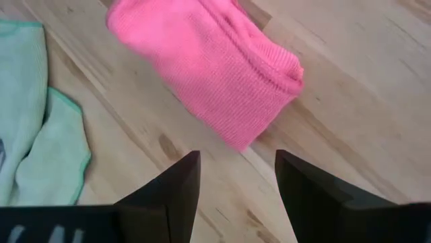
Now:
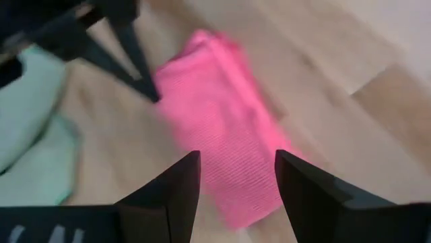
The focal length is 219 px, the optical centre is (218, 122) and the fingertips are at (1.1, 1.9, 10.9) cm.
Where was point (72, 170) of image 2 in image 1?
[84, 137]
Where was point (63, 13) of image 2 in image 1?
out of view
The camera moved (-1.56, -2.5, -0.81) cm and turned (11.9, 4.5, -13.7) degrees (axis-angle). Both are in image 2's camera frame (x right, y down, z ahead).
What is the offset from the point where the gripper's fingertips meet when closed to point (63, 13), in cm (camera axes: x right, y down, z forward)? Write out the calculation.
In image 1: out of view, so can't triangulate
Depth ~ 12.7 cm
Right of the camera = (x - centre x) * depth / focal length = (63 - 218) * 12.7 / 219 = -9.0 cm
Down from the camera = (y - centre y) * depth / focal length = (13 - 122) * 12.7 / 219 = -6.3 cm
From the fingertips = (right, down, depth) - fingertips = (-9.0, -6.3, 12.7) - (1.1, 1.9, 10.9) = (-10.1, -8.2, 1.8) cm
Between the fingers? no
